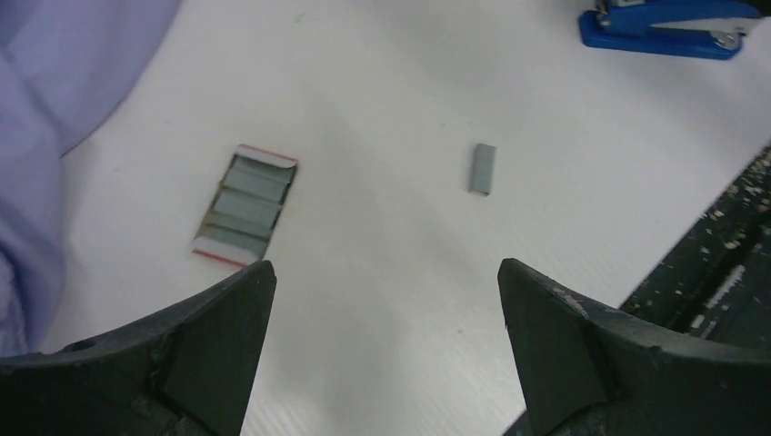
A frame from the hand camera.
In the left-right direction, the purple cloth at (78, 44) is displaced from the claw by 18.3 cm left.
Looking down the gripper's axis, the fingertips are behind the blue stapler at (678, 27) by 24.7 cm.
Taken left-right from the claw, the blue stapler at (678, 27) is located 24.3 cm right.
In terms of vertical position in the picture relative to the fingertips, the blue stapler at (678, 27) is further up.
